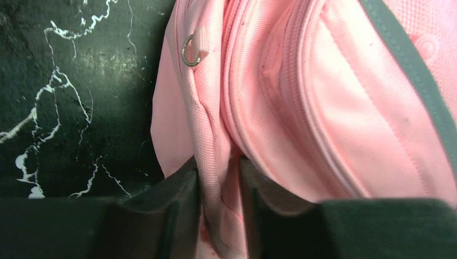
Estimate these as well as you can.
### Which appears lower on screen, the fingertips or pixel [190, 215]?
Pixel [190, 215].

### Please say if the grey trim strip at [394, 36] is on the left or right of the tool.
Right.

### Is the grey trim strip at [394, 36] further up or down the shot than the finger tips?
Up.

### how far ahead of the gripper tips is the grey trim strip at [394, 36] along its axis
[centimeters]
2 centimeters.

